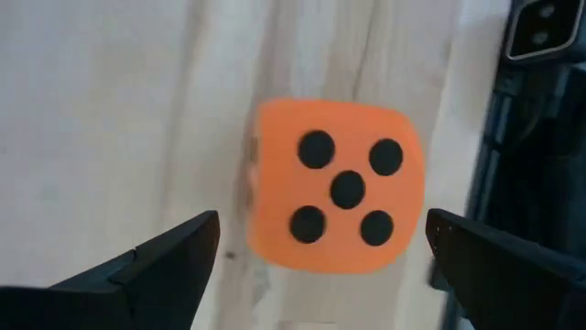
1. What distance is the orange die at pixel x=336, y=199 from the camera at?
4.9 inches
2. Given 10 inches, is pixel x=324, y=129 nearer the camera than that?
yep
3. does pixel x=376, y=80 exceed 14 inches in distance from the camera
nope
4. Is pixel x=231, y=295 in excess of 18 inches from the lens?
nope
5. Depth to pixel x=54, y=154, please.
7.0 inches
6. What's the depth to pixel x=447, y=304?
9.8 inches
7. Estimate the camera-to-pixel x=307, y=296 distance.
8.7 inches
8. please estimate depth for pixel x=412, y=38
8.4 inches
